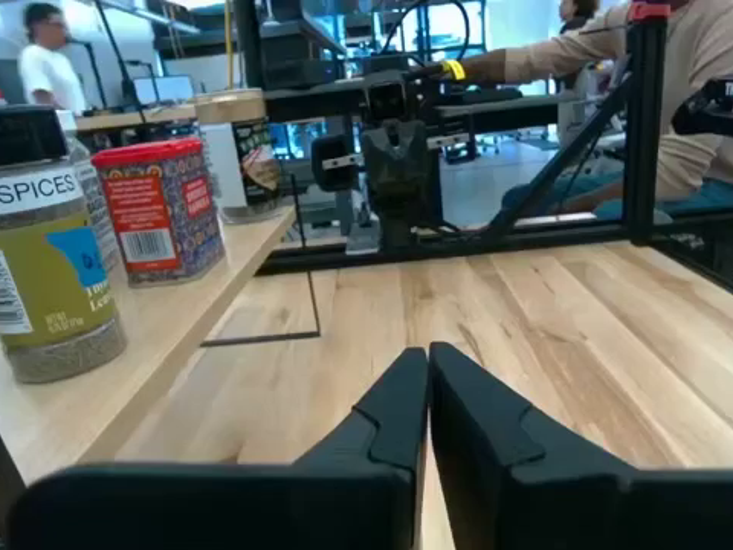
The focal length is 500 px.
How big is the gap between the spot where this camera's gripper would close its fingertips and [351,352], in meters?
0.41

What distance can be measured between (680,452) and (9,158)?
0.39m

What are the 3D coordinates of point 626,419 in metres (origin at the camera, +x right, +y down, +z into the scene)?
(0.186, 0.103, 0.343)

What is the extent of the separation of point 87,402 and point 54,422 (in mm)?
13

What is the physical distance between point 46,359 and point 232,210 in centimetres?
27.1

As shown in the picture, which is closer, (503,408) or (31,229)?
(503,408)

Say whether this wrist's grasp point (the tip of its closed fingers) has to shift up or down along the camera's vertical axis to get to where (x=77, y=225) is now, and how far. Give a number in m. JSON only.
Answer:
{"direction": "up", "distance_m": 0.041}

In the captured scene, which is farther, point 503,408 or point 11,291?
point 11,291

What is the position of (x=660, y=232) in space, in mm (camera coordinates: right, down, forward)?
(471, -67, 769)

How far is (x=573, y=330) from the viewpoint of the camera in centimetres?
49.0

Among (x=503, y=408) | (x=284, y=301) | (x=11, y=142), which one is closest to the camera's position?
(x=503, y=408)

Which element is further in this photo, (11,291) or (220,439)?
(220,439)

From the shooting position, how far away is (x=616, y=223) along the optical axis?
783 mm

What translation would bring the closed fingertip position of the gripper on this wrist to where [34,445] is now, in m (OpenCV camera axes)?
(-0.126, 0.037, 0.059)

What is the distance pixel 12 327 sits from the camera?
0.667 ft

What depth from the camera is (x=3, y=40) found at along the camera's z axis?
3531 millimetres

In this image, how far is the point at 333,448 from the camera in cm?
6.2

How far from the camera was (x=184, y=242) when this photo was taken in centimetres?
30.8

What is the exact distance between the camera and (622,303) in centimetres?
54.2

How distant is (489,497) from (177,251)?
0.28 metres

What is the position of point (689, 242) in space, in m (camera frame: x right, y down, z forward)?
(0.544, -0.055, 0.805)

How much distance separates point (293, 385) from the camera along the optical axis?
46.0cm

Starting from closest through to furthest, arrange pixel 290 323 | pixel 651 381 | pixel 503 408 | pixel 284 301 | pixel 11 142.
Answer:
pixel 503 408, pixel 11 142, pixel 651 381, pixel 290 323, pixel 284 301

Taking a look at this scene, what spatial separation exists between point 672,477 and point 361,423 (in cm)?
4.3

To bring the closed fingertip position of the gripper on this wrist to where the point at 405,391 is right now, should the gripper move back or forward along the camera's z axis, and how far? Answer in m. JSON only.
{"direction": "back", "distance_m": 0.028}

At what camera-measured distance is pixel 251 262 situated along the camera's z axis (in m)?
0.35

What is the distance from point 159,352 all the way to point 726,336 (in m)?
0.49
